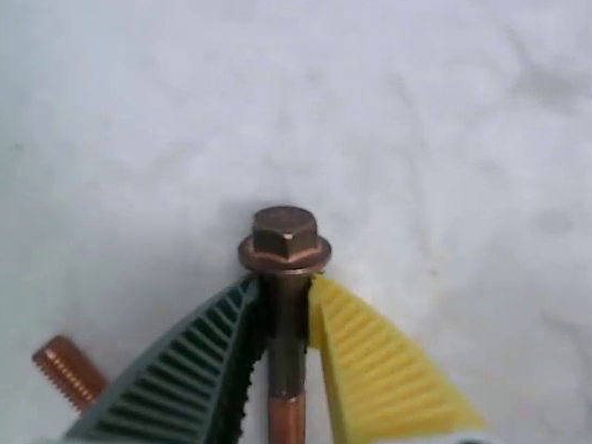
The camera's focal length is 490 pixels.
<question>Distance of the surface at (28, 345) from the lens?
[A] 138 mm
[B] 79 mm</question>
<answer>[A]</answer>
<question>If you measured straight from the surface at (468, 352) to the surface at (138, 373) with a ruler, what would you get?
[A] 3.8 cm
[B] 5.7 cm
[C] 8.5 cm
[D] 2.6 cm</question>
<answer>[C]</answer>
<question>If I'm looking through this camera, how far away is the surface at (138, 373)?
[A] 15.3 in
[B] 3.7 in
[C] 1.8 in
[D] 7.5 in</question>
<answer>[B]</answer>
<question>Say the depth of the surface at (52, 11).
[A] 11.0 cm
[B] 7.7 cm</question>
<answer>[A]</answer>
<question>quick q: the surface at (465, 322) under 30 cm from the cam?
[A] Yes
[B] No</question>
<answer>[A]</answer>
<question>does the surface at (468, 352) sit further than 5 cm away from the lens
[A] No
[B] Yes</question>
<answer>[B]</answer>
